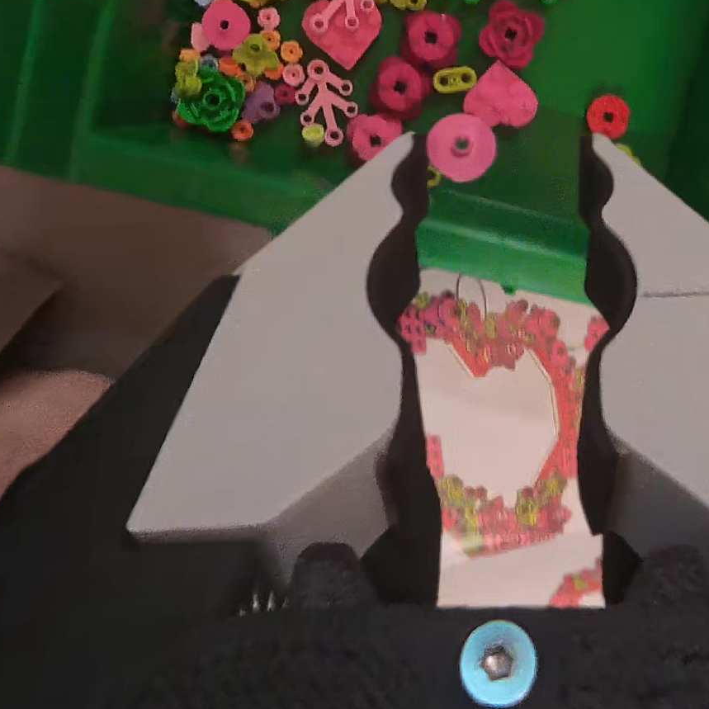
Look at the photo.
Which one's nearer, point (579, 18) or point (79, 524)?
Point (79, 524) is nearer.
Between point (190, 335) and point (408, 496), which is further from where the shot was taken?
The more distant is point (408, 496).
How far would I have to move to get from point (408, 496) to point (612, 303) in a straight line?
My estimate is 0.184 m.
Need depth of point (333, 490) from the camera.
Around 0.074 m.
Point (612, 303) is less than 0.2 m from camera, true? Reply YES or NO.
YES
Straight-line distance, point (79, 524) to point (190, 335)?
I'd say 0.025 m.
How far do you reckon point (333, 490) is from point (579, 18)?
Approximately 0.212 m.
